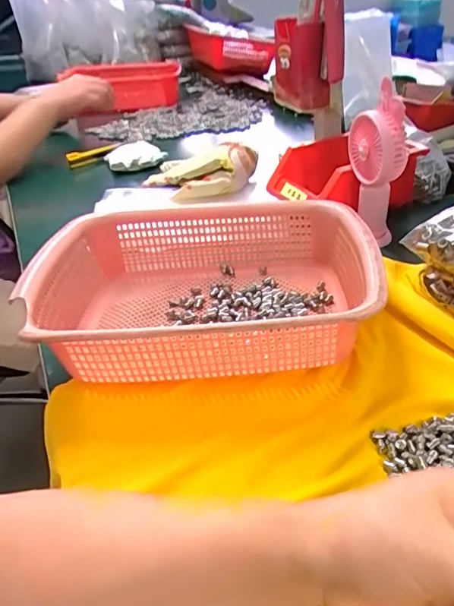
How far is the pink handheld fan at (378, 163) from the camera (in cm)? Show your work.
Opposite edges: (388, 78), (380, 246)
True size ≈ 19.2 cm
Apparent size = √((388 - 380)² + (246 - 78)²) = 168 px
Focal length ≈ 470 px
Depth = focal length · true size / apparent size = 470 · 19.2 / 168 = 53.7 cm
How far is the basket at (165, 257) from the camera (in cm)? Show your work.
Opposite edges: (11, 299), (384, 271)
True size ≈ 34.8 cm
Apparent size = √((384 - 11)² + (299 - 271)²) = 374 px
Depth = focal length · true size / apparent size = 470 · 34.8 / 374 = 43.7 cm
